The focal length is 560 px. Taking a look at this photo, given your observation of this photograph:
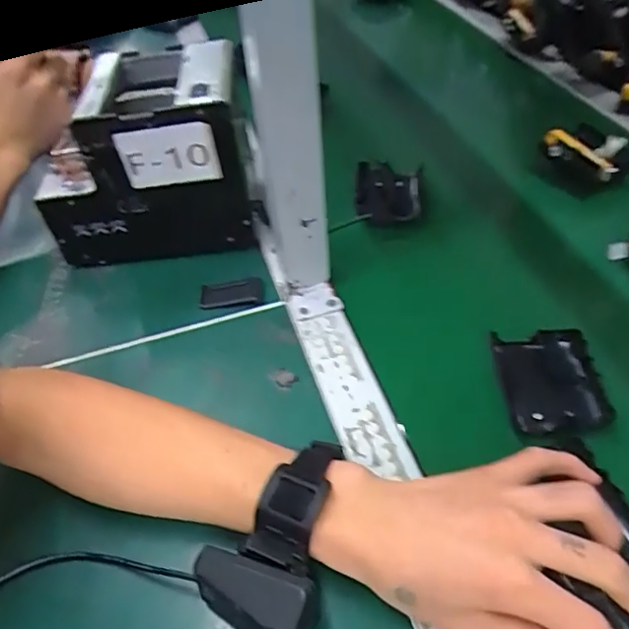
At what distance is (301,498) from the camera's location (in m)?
0.309

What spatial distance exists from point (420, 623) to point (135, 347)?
293 mm

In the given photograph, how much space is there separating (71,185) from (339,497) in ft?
1.169

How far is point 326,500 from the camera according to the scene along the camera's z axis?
310 mm

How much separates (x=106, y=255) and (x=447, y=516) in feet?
1.261

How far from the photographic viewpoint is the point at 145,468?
0.344m

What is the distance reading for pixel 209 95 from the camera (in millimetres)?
437

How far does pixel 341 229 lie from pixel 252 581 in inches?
12.80

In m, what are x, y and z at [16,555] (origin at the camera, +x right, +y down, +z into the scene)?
(-0.187, 0.151, 0.352)

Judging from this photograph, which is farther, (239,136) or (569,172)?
(569,172)

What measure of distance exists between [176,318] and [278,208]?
0.129 meters

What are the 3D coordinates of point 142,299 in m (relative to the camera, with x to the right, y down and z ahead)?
(-0.156, -0.014, 0.508)

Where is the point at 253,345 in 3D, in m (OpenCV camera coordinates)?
(-0.048, 0.025, 0.445)

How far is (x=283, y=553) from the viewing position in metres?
0.305

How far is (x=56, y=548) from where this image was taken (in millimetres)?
353

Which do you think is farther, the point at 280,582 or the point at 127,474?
the point at 127,474

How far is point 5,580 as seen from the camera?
34.1cm

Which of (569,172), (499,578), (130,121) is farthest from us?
(569,172)

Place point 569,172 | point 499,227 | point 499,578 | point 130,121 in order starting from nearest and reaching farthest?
point 499,578 < point 130,121 < point 569,172 < point 499,227

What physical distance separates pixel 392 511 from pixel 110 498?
0.582ft

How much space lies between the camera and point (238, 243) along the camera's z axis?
526 millimetres

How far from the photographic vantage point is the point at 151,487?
1.126 feet

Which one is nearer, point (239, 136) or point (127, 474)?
point (127, 474)
